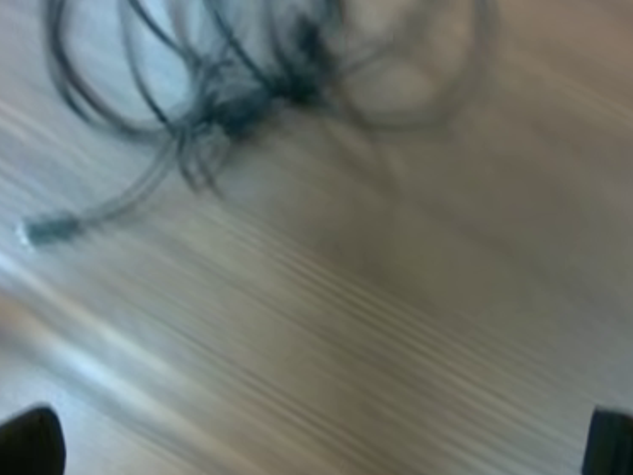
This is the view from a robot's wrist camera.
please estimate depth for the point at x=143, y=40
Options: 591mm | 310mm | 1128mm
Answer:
310mm
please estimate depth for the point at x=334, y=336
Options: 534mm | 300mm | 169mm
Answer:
300mm
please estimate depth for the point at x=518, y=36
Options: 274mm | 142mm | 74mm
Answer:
274mm
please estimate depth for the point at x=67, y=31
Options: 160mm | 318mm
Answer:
318mm
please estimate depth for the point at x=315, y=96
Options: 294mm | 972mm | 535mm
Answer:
294mm
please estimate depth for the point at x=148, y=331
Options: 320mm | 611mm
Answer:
320mm
